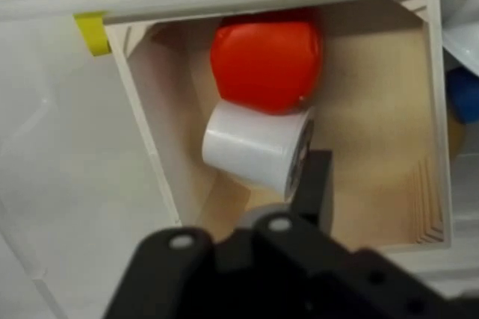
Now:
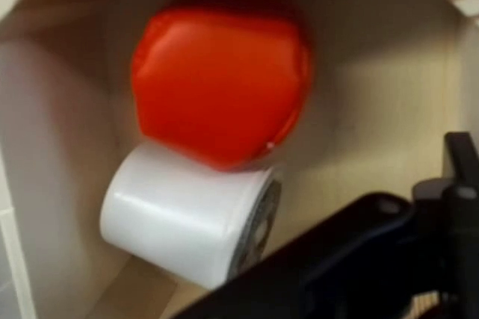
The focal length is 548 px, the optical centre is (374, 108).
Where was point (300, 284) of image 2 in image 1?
on the gripper
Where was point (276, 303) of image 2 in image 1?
on the gripper
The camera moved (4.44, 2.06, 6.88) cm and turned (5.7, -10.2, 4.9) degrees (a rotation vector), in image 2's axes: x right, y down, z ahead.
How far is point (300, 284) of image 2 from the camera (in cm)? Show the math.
In image 1: it moves with the camera, so can't triangulate
Depth by eye ≈ 9.5 cm
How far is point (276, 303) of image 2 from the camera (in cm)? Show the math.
In image 1: it moves with the camera, so can't triangulate
Depth by eye ≈ 9.1 cm
